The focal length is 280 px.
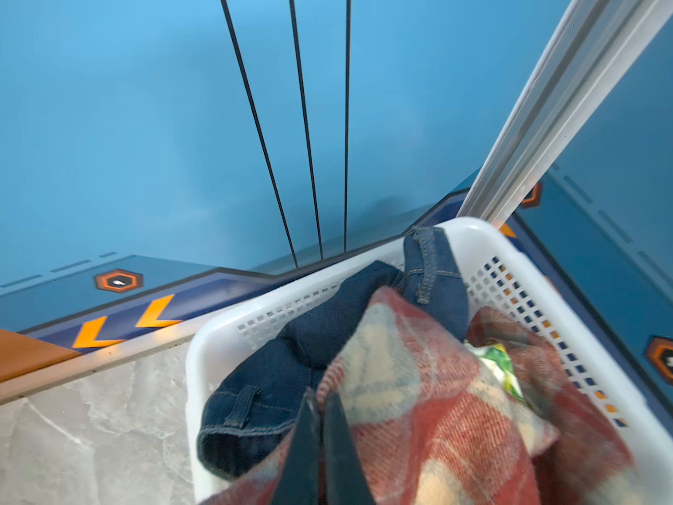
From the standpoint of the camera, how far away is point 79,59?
5.62 inches

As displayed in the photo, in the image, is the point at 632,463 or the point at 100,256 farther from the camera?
the point at 100,256

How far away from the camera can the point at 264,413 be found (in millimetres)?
215

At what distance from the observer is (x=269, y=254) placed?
353mm

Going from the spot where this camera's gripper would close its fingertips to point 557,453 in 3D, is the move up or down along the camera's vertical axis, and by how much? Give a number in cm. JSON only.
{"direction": "down", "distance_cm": 9.5}

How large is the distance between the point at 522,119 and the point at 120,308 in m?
0.490

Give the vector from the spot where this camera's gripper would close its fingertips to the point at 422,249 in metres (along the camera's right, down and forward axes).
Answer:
(0.076, -0.050, 0.142)

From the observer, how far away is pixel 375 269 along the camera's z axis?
29.2 cm

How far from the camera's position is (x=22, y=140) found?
0.531ft

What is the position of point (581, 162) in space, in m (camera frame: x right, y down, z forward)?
(0.237, -0.082, 0.285)

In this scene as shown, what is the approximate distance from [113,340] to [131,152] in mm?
317

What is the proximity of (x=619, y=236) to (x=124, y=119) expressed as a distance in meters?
0.412

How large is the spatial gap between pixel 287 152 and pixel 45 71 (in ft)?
0.493

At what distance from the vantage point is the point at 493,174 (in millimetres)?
351

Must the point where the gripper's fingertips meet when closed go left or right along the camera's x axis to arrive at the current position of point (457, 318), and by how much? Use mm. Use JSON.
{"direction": "right", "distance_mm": 91}

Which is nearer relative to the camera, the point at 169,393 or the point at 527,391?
the point at 527,391

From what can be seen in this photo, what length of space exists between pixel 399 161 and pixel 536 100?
13.3cm

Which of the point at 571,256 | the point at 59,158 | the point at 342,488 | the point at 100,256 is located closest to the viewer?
the point at 342,488

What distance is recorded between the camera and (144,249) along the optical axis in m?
0.271

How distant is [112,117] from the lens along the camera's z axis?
6.70 inches

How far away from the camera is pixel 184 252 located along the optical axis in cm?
29.6

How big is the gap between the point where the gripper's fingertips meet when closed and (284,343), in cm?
21.0

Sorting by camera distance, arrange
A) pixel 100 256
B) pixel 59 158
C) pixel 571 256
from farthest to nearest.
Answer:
pixel 571 256 → pixel 100 256 → pixel 59 158

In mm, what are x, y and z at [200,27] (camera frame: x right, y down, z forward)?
(-76, -118, 151)

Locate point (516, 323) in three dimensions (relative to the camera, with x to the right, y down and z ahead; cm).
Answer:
(18.7, 6.9, 30.8)

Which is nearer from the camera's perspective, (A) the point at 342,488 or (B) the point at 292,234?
(A) the point at 342,488

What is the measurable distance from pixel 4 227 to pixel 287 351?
0.244 m
